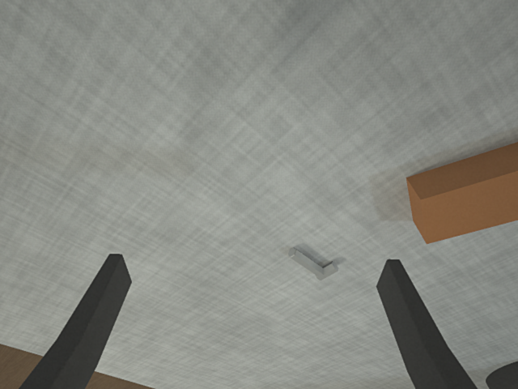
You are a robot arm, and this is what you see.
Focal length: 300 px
What's the forward offset of the hex key seen at (313, 265) from the fingertips along the tool axis?
=> 2.5 inches
What's the forward offset of the block seen at (465, 194) from the fingertips along the tool axis?
=> 1.9 inches
What's the forward offset of the point at (288, 382) from the fingertips along the tool axis?
=> 3.0 inches
What's the forward offset of the point at (319, 254) from the fingertips along the tool axis?
=> 2.7 inches
What's the forward offset of the point at (335, 349) from the fingertips along the tool axis?
=> 2.9 inches
Check whether the end effector's approach axis comes within 2 inches of the block seen at (465, 194). Answer yes or no.
=> no
You're trying to reach the hex key seen at (313, 265). Move left or right?
=> right
